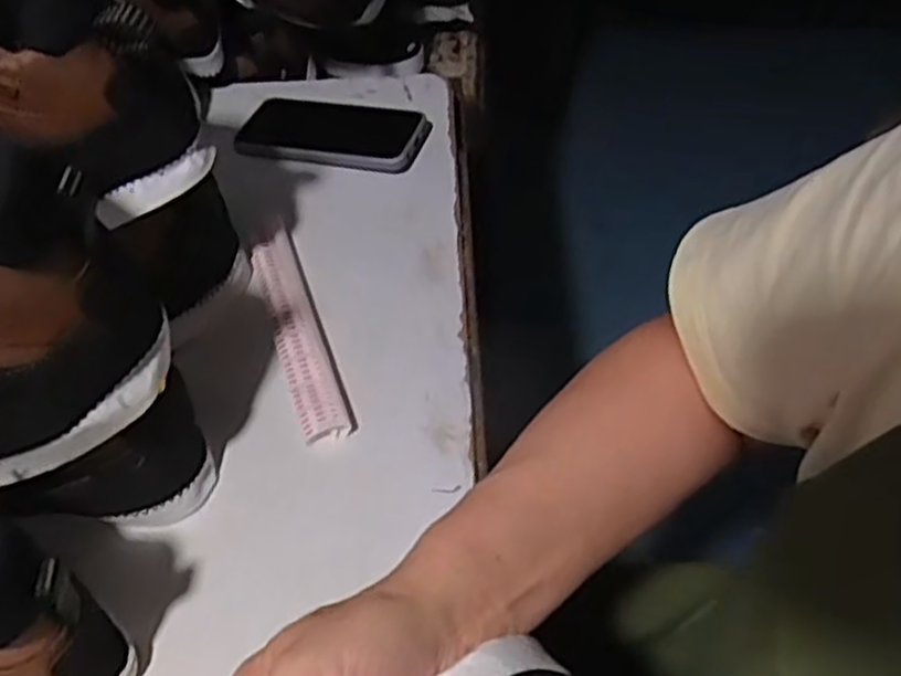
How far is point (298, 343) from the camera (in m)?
0.546
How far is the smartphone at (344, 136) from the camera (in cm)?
71.2
